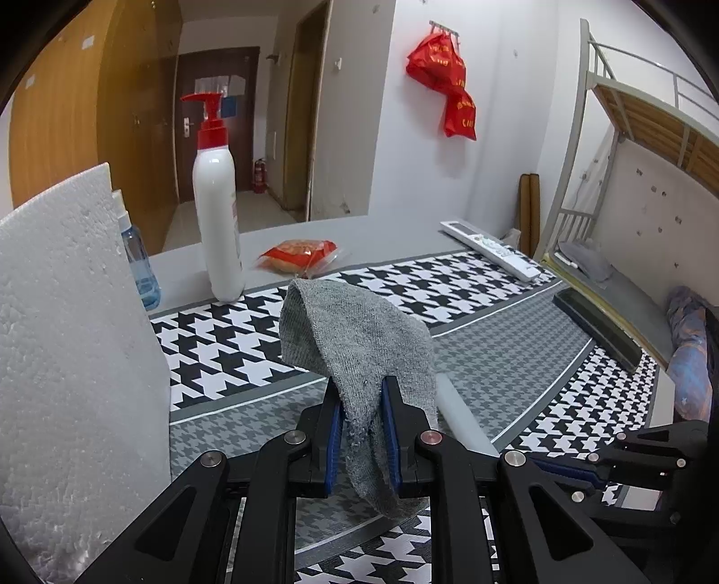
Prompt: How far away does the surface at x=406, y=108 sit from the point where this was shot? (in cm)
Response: Looks like 104.0 cm.

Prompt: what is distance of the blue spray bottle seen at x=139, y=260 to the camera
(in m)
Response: Maybe 0.207 m.

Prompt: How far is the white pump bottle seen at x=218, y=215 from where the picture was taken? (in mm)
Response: Somewhere near 198 mm.

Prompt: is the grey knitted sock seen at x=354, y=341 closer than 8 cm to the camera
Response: no

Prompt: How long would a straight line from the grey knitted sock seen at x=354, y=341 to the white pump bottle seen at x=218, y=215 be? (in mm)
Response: My estimate is 171 mm.

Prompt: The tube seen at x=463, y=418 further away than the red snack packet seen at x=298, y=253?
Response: no

